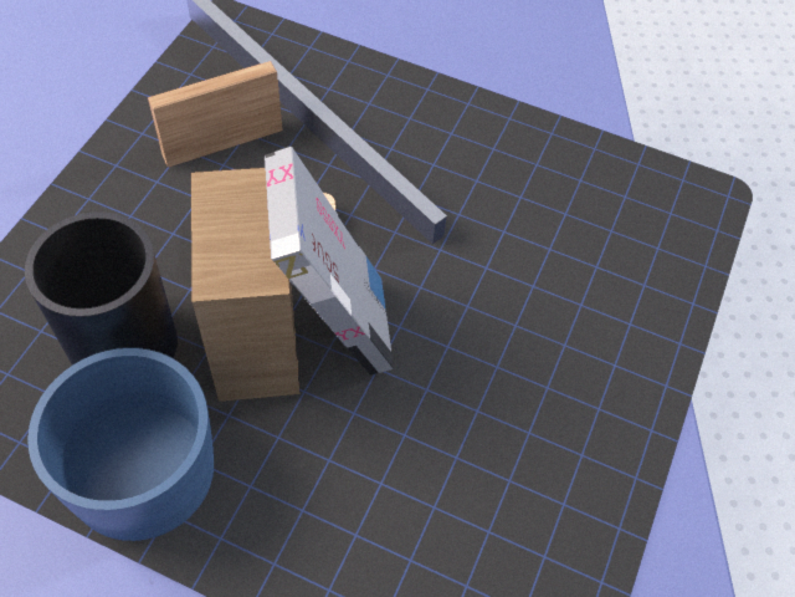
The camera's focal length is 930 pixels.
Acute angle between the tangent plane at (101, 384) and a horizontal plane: 86 degrees
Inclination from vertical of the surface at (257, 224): 90 degrees
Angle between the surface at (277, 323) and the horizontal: 90 degrees
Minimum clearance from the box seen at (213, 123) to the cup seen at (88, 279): 0.09 m
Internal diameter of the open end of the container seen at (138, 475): 0.07 m
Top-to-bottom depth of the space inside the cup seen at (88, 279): 0.07 m
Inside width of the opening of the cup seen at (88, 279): 0.05 m
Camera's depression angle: 57 degrees
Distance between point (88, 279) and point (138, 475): 0.10 m
